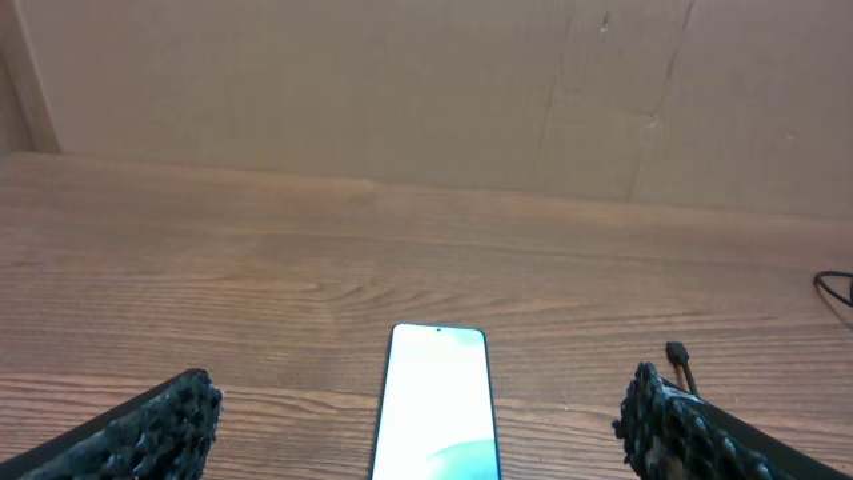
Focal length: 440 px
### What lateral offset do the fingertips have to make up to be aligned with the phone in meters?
right: 0.006

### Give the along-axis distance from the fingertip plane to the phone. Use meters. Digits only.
0.120

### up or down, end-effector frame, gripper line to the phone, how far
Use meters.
down: 0.152

